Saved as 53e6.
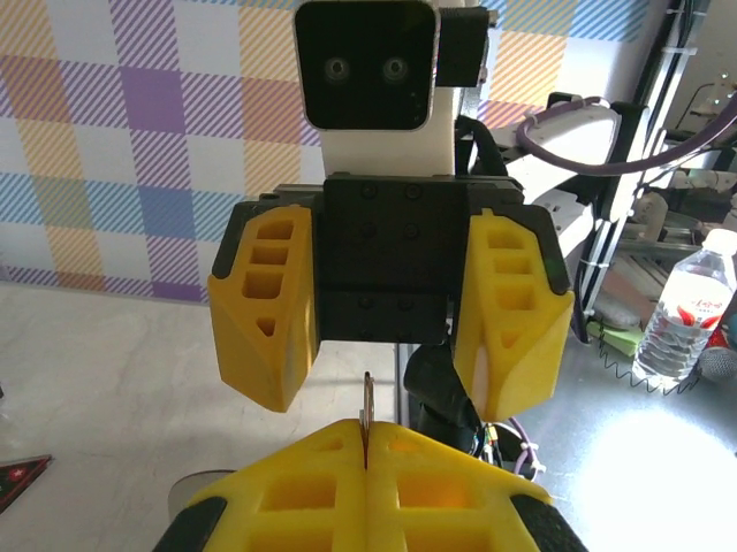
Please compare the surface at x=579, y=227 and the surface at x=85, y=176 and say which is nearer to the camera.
The surface at x=579, y=227.
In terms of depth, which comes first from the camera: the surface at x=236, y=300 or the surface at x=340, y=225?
The surface at x=236, y=300.
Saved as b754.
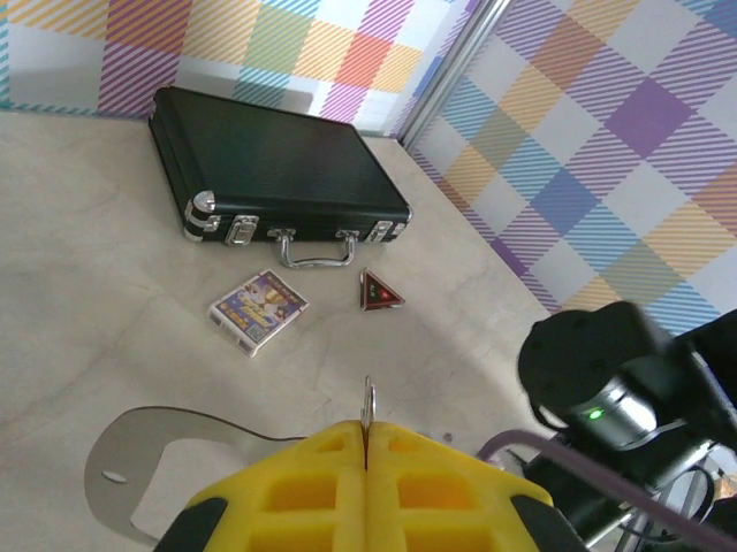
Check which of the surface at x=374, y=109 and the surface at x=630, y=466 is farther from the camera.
The surface at x=374, y=109.
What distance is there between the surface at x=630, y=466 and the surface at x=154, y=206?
47.8 centimeters.
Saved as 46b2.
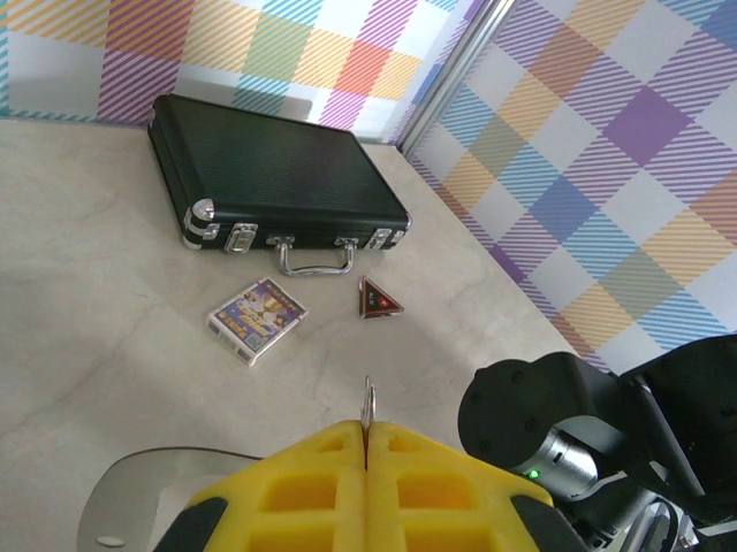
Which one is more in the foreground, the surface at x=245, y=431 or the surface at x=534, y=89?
The surface at x=245, y=431.
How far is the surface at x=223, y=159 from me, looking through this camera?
49.5 centimeters.
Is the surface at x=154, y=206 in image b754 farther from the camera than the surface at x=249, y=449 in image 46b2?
Yes.
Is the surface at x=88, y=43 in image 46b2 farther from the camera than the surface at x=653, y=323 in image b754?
Yes.
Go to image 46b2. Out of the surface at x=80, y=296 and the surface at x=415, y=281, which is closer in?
The surface at x=80, y=296.
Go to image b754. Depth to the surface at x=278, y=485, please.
7.1 centimeters.
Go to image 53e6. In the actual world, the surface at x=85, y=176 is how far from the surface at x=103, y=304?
20.9 centimeters.
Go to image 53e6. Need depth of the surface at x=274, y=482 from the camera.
7.1 centimeters.
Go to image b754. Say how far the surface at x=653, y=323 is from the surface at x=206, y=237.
40.2 centimeters.
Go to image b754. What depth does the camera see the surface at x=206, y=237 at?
47.3 centimeters.
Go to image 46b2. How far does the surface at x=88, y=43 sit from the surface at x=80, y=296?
30.3 centimeters.
